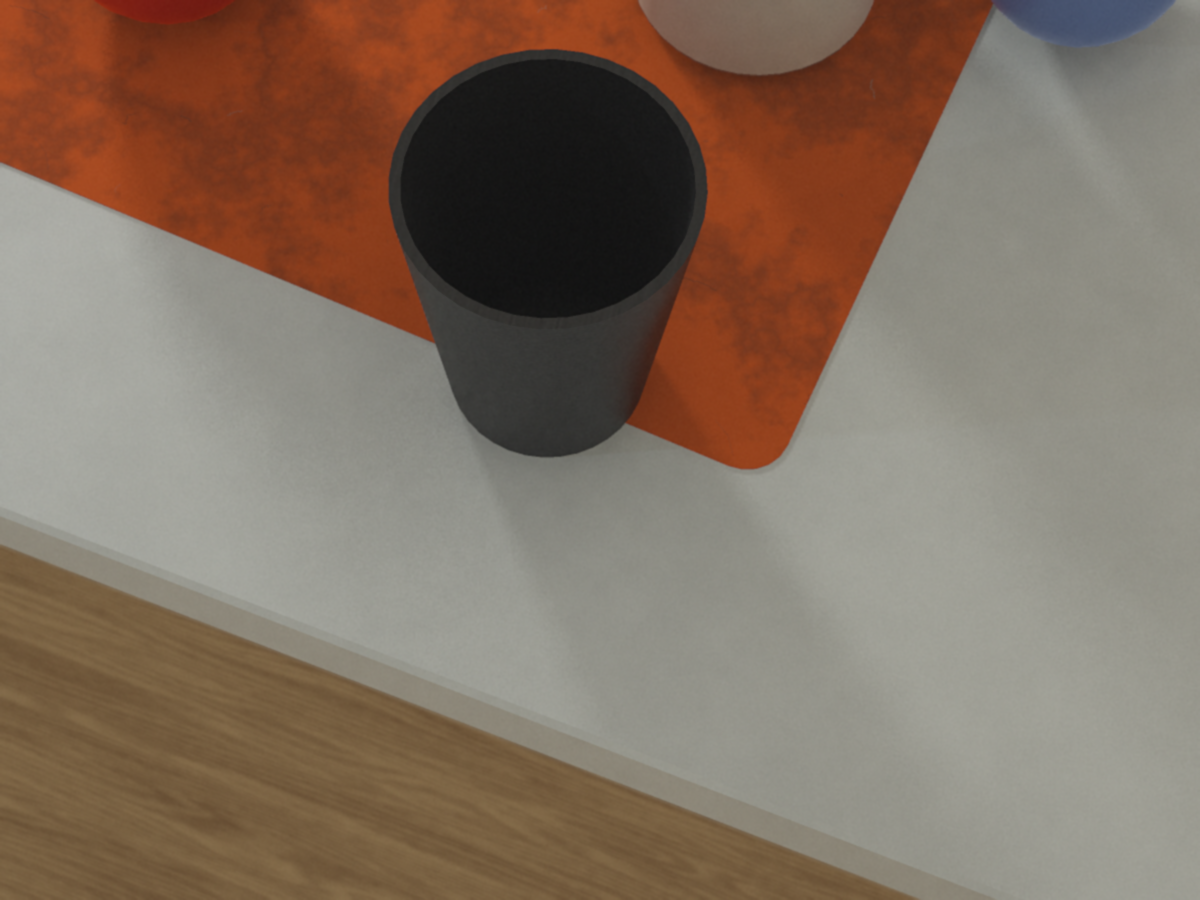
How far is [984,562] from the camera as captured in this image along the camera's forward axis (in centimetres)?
78.7

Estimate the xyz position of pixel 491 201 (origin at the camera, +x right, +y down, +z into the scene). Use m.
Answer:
(-0.029, -0.067, 0.773)

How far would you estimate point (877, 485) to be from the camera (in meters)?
0.796

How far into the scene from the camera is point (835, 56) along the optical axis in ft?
2.793

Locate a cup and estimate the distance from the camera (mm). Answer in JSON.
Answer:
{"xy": [547, 236], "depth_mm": 794}

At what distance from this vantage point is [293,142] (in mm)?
836

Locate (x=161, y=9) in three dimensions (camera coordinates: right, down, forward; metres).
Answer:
(-0.126, -0.127, 0.819)

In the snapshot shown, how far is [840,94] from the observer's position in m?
0.846

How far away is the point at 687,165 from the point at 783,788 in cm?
16.9

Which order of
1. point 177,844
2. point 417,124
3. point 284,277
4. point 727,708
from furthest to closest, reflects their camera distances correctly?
point 177,844
point 284,277
point 727,708
point 417,124

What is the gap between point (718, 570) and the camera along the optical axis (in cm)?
78.4

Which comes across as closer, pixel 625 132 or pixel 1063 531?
pixel 625 132

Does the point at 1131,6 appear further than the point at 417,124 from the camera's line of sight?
Yes

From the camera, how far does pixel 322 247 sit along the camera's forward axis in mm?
822

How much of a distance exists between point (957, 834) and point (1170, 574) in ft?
0.319

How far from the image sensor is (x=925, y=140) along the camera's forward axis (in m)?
0.840

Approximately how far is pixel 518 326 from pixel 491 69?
7.3cm

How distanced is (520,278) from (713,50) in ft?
0.301
